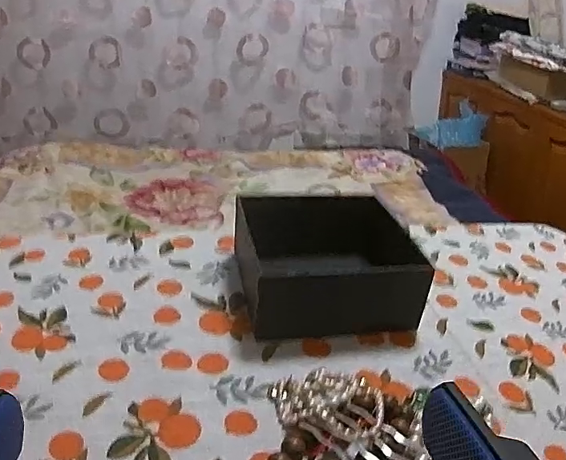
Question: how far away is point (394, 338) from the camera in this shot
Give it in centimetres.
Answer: 36

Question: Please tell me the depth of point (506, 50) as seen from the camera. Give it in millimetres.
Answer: 1812

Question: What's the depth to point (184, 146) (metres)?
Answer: 2.23

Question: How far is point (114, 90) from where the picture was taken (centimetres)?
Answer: 204

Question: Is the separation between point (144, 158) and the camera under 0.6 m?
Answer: no

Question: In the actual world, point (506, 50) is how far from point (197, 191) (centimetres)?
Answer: 143

